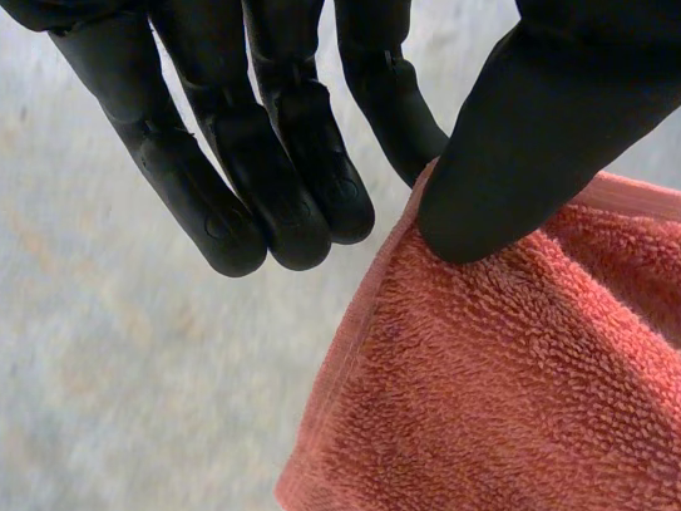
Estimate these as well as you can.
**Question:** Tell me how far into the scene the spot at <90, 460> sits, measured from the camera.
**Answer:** 59.8 cm

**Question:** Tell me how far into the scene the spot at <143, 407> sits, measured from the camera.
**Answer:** 61.9 cm

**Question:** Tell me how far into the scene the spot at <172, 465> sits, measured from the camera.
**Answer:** 61.2 cm

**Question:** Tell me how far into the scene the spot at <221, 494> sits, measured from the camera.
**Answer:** 61.6 cm

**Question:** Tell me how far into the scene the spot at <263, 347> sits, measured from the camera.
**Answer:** 65.6 cm

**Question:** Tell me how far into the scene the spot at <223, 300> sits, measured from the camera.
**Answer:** 65.6 cm

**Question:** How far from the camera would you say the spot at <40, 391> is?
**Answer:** 60.6 cm

